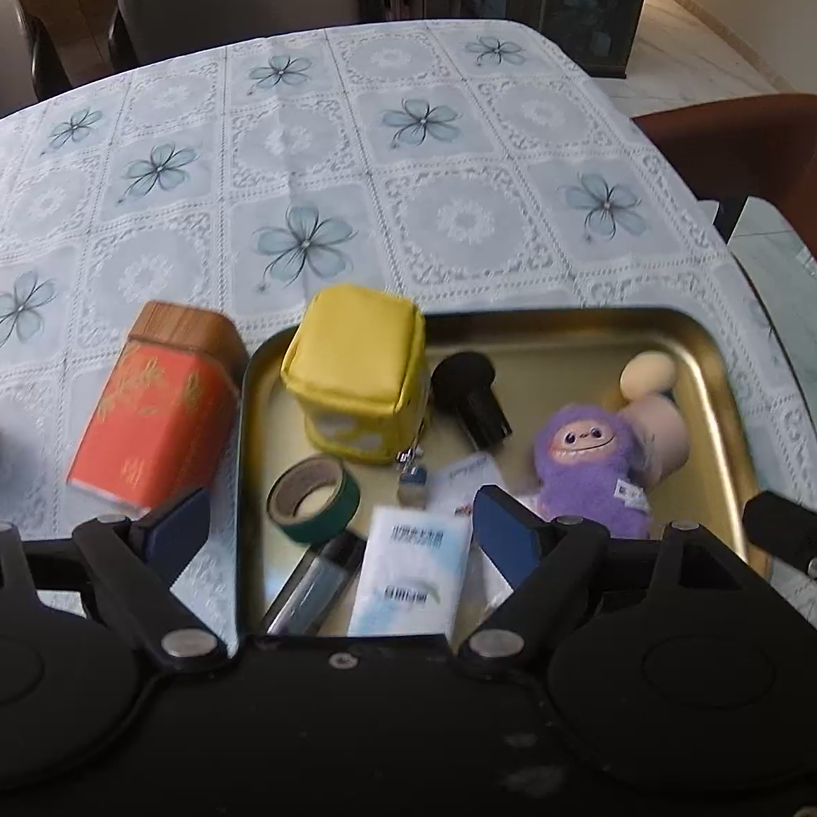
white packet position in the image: x=414, y=572
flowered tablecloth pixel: x=333, y=151
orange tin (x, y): x=157, y=418
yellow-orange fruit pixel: can't see any yellow-orange fruit
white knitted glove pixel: white knitted glove not found
